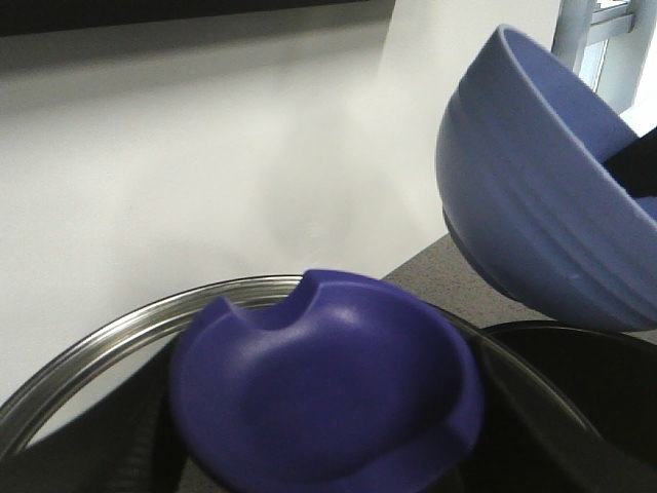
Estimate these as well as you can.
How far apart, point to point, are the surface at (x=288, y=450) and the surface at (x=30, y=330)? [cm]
25.0

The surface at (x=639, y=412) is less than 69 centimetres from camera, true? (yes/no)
yes

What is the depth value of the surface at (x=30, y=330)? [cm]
28.6

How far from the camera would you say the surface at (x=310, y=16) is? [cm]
36.4

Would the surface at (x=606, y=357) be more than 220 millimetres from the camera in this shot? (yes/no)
yes

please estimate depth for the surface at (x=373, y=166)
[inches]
19.1

